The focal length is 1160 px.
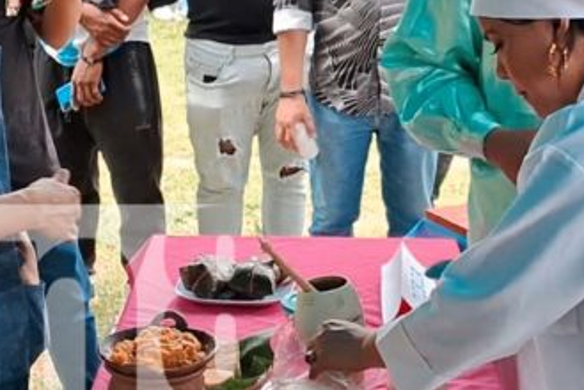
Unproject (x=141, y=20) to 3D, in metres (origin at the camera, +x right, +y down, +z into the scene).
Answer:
(-0.57, -0.66, 4.32)

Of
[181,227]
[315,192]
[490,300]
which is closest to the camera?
[490,300]

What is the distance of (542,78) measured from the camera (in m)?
1.87

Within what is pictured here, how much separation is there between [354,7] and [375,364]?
2.21 meters

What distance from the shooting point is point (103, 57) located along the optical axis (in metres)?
4.25

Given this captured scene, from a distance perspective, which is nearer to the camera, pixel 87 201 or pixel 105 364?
pixel 105 364

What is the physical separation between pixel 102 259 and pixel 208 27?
1.31 meters

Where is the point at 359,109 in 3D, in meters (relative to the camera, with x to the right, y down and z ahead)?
(0.23, -0.30, 3.99)

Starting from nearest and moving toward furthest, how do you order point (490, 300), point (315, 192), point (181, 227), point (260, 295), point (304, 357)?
point (490, 300), point (304, 357), point (260, 295), point (315, 192), point (181, 227)

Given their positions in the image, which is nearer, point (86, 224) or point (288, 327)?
point (288, 327)

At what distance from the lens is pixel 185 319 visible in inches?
95.0

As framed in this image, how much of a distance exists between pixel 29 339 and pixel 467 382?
82 cm

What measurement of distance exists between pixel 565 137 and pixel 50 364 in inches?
110

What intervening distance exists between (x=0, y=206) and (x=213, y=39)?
2.58m

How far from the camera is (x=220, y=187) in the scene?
14.7 feet

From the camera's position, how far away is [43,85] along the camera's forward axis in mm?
4358

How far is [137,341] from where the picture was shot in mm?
2074

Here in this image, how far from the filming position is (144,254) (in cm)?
291

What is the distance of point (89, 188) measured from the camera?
180 inches

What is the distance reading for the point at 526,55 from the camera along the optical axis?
6.06 feet

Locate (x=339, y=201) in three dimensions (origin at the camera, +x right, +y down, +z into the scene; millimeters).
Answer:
(167, 21, 4084)

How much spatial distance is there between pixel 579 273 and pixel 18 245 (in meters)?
0.95

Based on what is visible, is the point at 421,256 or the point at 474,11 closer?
the point at 474,11
